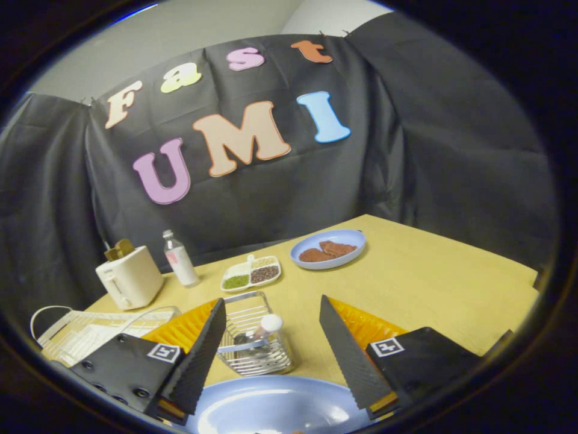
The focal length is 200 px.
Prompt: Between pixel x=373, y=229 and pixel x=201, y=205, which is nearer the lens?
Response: Pixel x=373, y=229.

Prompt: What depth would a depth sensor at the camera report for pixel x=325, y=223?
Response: 32.0 in.

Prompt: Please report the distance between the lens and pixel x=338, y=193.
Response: 31.0 in.

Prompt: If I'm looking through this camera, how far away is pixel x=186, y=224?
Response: 31.0 in.

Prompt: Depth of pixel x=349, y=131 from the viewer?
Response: 30.0 in.

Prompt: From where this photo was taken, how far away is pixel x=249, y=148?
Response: 30.0 in.

